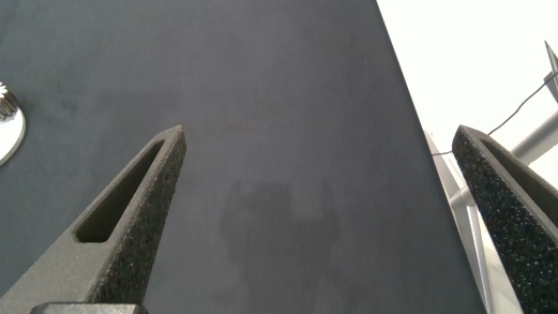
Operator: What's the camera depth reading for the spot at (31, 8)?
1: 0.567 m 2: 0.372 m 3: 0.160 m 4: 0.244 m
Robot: 1
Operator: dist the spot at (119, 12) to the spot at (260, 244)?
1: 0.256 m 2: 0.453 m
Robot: 2
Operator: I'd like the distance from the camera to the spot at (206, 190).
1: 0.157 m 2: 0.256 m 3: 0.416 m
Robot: 3
